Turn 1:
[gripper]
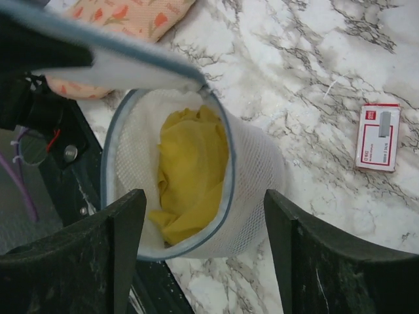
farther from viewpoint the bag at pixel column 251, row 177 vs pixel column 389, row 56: pixel column 389, row 56
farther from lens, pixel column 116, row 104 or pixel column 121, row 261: pixel column 116, row 104
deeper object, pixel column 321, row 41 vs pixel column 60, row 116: pixel column 60, row 116
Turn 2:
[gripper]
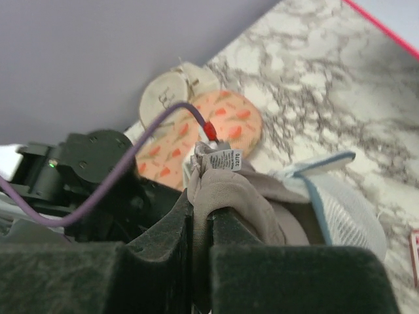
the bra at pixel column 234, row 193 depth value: 0.12 metres
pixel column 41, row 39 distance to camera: 0.55 metres
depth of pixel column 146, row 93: 0.72 metres
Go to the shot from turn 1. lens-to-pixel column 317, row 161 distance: 0.32 metres
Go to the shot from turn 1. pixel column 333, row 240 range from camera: 0.08 metres
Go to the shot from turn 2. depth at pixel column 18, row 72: 0.56 metres
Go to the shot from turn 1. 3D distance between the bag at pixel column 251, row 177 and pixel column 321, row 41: 0.22 metres
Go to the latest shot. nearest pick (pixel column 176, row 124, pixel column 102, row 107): pixel column 176, row 124
